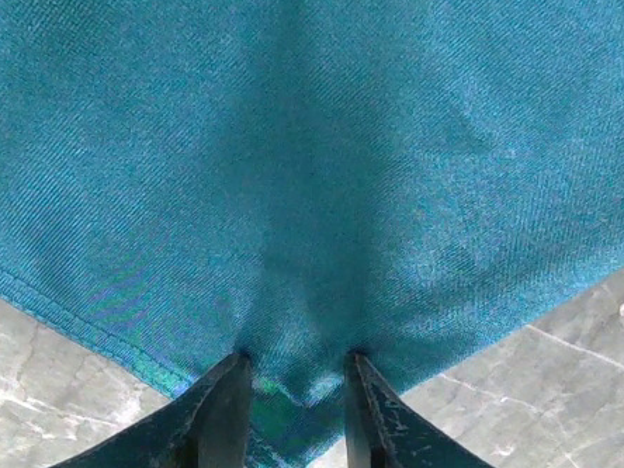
Compute the distance between the fingertips and the cloth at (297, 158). (in inches) A rough figure will do. 2
